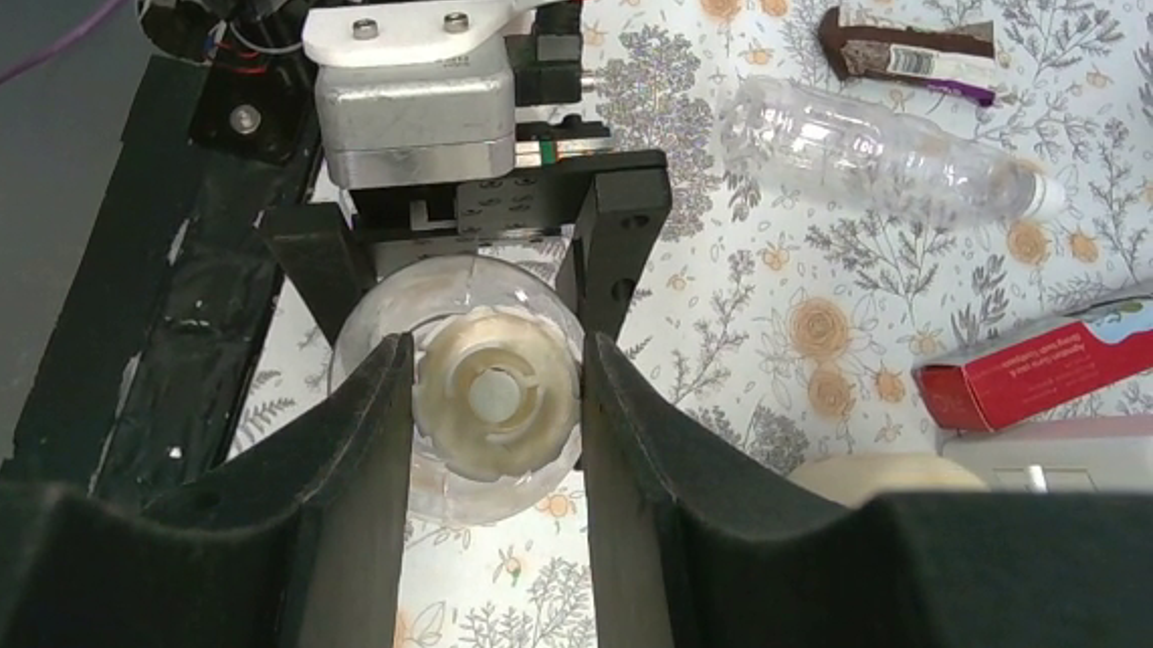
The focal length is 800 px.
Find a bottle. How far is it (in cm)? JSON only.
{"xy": [832, 146], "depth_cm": 53.3}
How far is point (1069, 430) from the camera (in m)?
0.395
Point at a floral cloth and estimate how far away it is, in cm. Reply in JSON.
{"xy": [786, 311], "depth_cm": 50.5}
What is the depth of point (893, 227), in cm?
52.3
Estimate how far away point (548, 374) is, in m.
0.144
